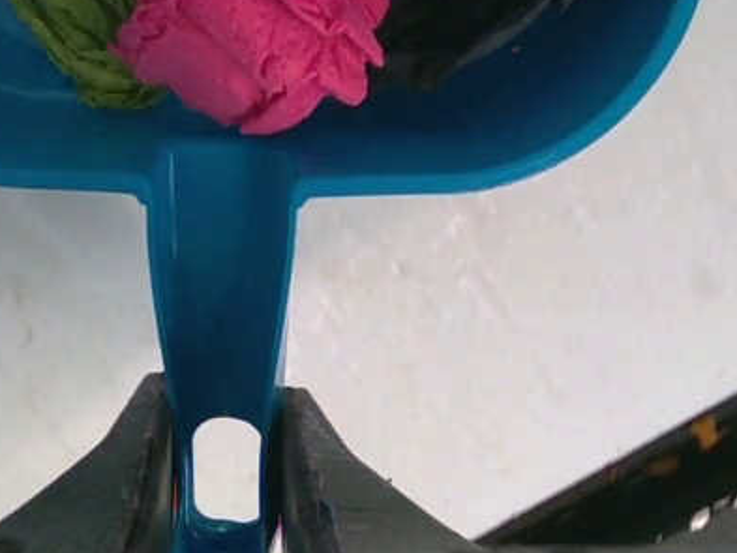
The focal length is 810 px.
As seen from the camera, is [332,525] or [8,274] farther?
[8,274]

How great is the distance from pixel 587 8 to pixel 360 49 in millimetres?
33

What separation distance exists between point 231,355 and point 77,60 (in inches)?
1.96

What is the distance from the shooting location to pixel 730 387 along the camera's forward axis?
215 millimetres

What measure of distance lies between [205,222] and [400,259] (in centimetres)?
7.7

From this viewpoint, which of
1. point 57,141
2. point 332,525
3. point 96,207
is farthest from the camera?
point 96,207

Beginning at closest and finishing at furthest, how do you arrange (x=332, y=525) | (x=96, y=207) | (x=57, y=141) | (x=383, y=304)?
(x=332, y=525)
(x=57, y=141)
(x=96, y=207)
(x=383, y=304)

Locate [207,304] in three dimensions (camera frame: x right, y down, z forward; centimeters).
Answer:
(-2.4, 0.4, 11.7)

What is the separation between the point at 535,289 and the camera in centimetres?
19.5

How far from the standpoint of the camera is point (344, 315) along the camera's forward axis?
187 millimetres

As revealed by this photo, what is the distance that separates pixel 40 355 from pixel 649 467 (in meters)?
0.161

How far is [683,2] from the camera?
4.13 inches

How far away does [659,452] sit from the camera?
226mm

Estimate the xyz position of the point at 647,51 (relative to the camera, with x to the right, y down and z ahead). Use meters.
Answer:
(0.034, -0.028, 0.107)

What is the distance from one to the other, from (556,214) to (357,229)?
4.5 centimetres

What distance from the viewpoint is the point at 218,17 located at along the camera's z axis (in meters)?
0.106

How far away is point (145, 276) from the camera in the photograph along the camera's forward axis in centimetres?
17.4

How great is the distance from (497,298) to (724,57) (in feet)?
0.227

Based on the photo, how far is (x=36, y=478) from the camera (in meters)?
0.185

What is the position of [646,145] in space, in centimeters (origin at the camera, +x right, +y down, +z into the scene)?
(5.9, -2.8, 18.8)

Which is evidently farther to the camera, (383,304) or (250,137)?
(383,304)

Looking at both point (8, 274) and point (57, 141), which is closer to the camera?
point (57, 141)

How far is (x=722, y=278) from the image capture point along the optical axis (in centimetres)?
20.4
